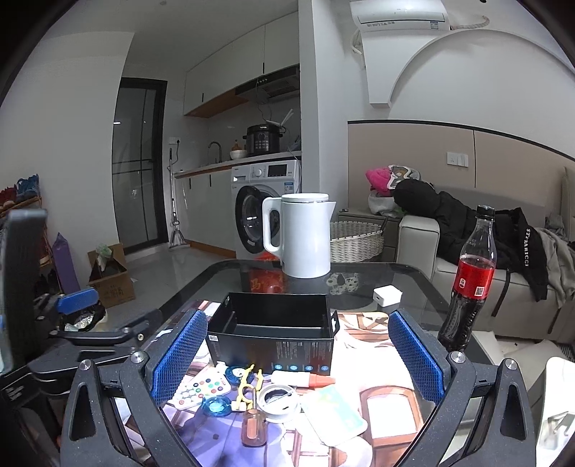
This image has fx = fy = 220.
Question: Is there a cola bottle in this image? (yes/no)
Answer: yes

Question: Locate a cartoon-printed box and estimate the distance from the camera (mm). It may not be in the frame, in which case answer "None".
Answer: None

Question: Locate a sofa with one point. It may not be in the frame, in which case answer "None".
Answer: <417, 237>

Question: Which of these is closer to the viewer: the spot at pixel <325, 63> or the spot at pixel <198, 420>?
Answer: That's the spot at pixel <198, 420>.

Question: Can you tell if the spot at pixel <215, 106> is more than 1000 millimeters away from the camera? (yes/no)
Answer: yes

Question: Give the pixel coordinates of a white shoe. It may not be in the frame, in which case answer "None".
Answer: None

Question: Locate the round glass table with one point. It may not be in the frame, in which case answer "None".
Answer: None

